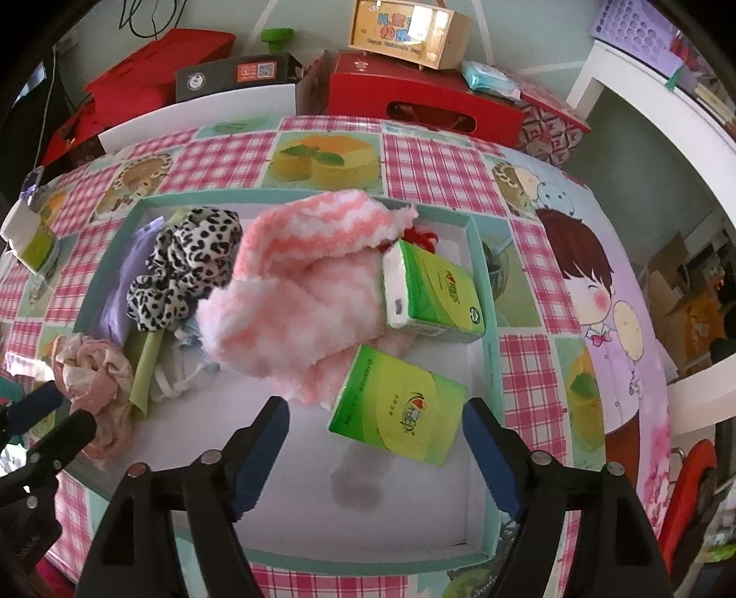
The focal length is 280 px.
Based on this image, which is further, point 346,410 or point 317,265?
point 317,265

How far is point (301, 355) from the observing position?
5.02 inches

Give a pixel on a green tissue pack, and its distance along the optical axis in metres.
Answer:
(398, 405), 0.131 metres

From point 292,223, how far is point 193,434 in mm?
134

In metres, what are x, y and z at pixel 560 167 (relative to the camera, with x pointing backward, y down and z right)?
(-0.467, -0.358, 0.428)

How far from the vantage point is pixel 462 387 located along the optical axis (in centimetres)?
14.5

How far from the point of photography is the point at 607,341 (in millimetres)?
194

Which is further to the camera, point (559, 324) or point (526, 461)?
point (559, 324)

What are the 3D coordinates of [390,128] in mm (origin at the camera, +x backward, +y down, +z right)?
(-284, -238, 21)

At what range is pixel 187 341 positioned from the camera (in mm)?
144

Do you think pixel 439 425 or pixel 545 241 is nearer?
pixel 439 425

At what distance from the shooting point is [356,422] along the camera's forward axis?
0.126 meters

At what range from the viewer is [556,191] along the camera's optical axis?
0.281 metres

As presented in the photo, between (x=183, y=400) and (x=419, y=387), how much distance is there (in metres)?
0.140

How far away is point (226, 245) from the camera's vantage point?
0.414ft

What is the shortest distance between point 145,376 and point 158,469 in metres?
0.060

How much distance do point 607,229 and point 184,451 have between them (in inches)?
19.61

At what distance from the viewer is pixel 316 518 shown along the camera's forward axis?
0.418 feet
